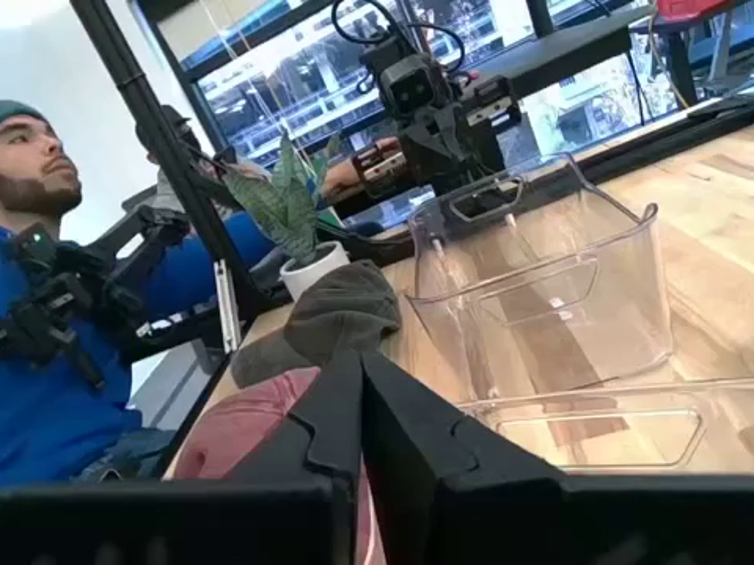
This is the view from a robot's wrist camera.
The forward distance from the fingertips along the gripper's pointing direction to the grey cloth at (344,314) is 40.2 cm.
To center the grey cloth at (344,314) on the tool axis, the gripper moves 1.7 cm right and 16.6 cm down.
